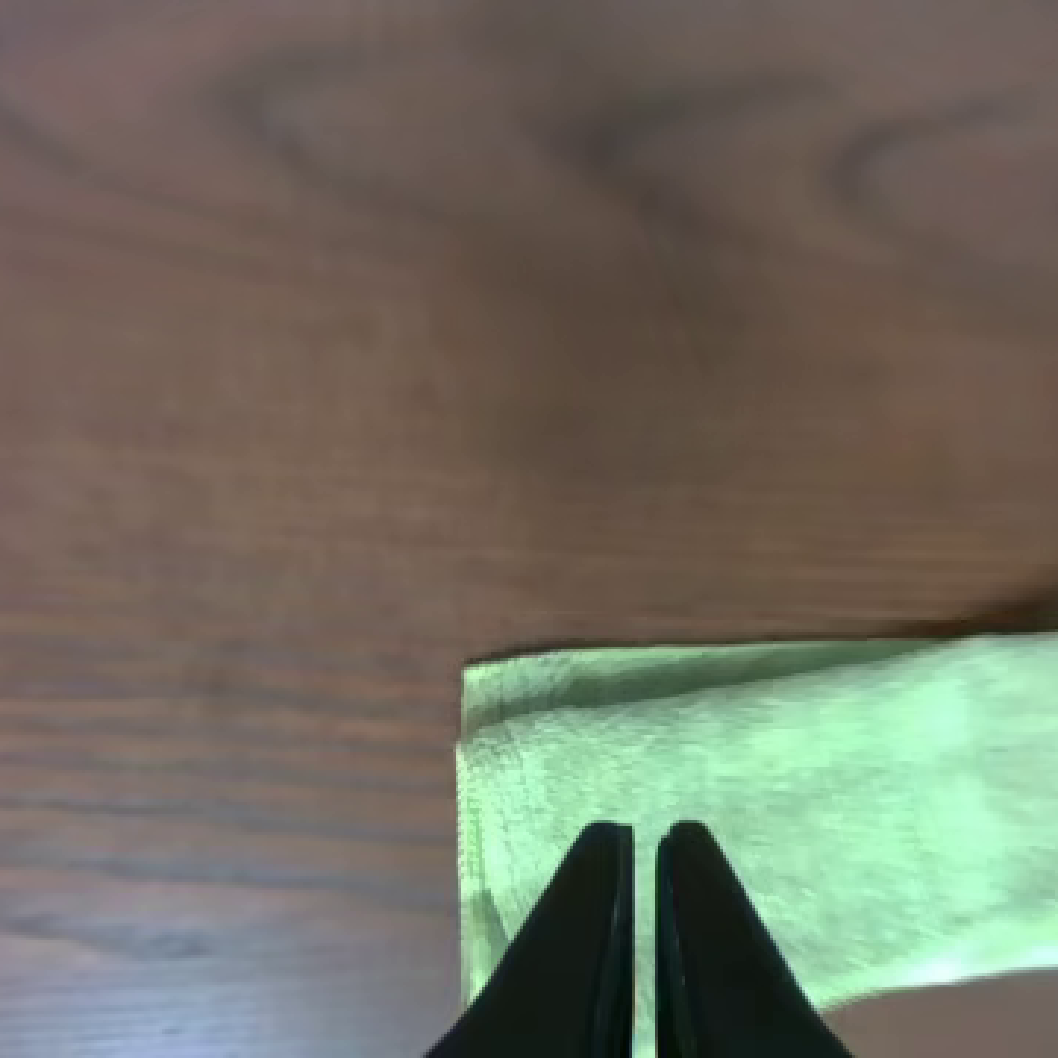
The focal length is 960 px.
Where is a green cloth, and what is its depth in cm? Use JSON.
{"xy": [988, 806], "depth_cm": 32.0}
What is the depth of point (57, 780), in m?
0.26
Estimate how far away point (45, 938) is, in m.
0.26
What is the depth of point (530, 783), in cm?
29.1
